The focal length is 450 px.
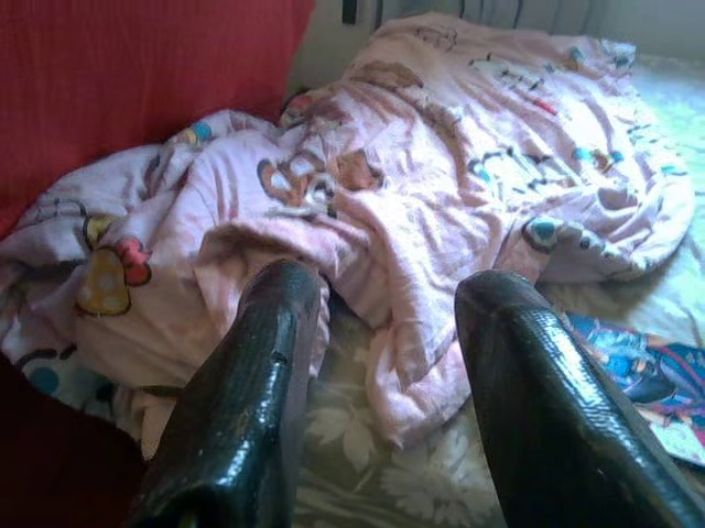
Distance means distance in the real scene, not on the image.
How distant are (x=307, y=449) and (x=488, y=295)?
390 millimetres

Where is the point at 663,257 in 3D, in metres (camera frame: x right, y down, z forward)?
(0.393, -0.011, 0.564)

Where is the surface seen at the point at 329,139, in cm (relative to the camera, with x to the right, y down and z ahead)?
(-4.1, -20.8, 72.8)

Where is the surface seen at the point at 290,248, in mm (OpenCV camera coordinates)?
(-59, -17, 405)

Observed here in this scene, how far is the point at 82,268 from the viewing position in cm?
42.4

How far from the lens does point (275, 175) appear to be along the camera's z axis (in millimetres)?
600

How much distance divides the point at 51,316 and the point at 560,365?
474 millimetres

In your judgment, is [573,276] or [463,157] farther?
[463,157]

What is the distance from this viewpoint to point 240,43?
606mm

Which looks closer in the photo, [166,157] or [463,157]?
[166,157]

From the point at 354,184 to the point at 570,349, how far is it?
588 millimetres

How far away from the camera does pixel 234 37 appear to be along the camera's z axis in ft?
1.920

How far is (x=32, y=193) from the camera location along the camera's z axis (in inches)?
16.91

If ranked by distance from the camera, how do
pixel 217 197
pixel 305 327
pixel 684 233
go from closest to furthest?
pixel 305 327, pixel 217 197, pixel 684 233

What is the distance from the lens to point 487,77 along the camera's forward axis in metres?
1.015

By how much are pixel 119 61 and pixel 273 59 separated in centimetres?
33.4

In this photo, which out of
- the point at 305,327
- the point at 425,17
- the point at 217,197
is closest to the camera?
the point at 305,327

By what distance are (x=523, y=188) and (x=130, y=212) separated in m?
0.549

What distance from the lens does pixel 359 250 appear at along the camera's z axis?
44.8cm

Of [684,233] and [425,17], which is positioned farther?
[425,17]

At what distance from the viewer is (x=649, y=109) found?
0.971 meters

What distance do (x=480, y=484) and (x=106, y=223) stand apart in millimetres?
434

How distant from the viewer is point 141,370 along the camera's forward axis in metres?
0.391
